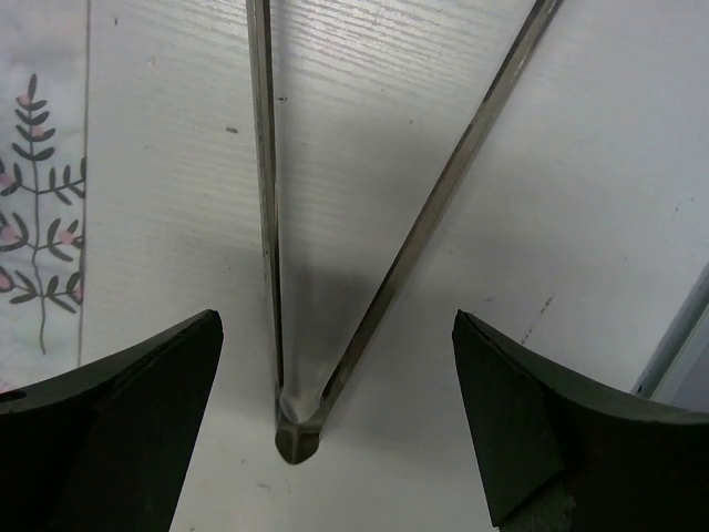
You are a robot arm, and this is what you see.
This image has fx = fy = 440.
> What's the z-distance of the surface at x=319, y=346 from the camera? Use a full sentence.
From where the picture was taken, the surface at x=319, y=346 is about 7.5 inches away.
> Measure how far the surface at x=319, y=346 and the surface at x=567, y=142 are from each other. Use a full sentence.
From the surface at x=319, y=346 to the surface at x=567, y=142 it is 5.0 inches.
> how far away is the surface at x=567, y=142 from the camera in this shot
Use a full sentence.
The surface at x=567, y=142 appears at a camera distance of 6.1 inches.
